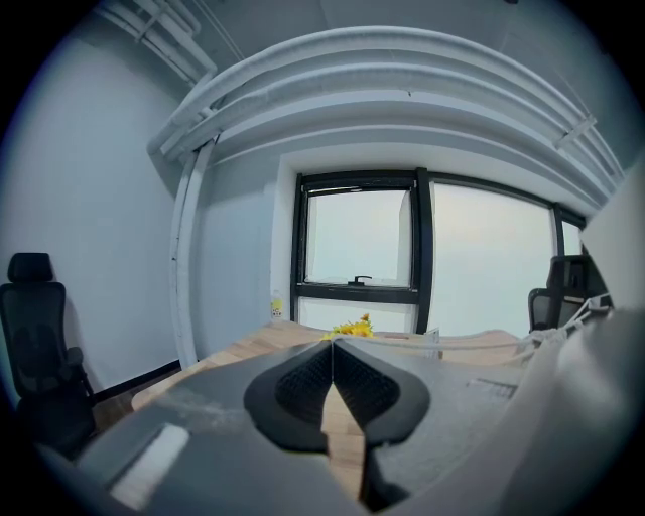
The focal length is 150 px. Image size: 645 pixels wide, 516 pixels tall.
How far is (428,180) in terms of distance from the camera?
0.862 metres

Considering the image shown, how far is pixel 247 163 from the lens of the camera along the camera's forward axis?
3.097 ft

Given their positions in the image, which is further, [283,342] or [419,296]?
[419,296]

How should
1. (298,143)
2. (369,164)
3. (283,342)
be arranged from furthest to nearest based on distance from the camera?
(369,164) > (298,143) > (283,342)

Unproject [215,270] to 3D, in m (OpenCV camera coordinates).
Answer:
(-0.832, 0.068, 0.990)

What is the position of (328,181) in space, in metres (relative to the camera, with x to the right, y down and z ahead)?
(0.013, -0.603, 1.069)

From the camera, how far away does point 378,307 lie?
3.329ft

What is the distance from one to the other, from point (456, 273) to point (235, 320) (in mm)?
1593

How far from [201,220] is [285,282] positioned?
93.9cm

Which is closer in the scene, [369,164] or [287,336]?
[287,336]

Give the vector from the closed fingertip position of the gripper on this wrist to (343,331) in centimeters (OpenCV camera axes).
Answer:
(4.3, 16.0, 33.1)

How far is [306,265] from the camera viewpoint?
116.4 cm

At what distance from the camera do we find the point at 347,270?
1107 mm

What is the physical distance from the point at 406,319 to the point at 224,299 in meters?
1.312

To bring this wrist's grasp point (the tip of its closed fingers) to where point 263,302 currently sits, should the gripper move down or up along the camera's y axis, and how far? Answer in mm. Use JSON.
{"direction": "down", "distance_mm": 190}

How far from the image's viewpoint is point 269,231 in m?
0.853

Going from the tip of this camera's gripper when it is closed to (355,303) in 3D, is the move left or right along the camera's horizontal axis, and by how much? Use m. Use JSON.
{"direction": "right", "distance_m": 0.198}

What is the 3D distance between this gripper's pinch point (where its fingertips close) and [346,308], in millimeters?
1009

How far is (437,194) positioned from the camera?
0.920 metres

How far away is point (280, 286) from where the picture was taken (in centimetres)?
95.2

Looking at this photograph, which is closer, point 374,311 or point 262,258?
point 262,258

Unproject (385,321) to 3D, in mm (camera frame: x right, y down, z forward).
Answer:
(421, 432, 1004)

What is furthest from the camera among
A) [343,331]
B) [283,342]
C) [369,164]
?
[369,164]

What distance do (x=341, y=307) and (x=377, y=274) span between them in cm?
35.5

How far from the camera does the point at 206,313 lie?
102.9 cm

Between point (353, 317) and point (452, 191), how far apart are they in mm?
1208

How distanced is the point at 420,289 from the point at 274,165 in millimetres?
1243
